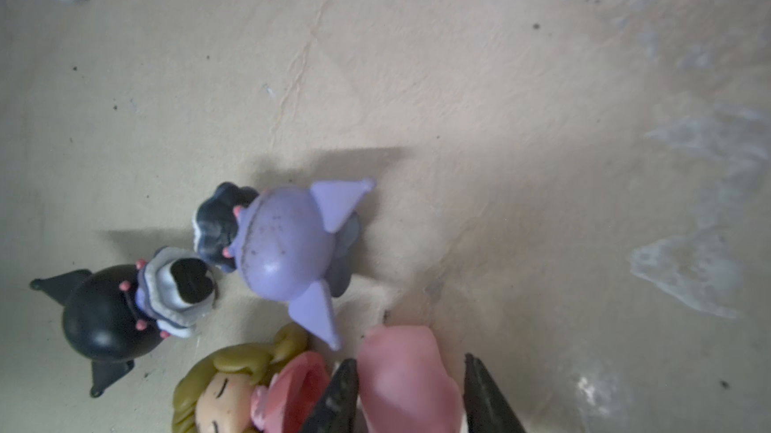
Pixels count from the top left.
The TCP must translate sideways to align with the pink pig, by 1 mm right.
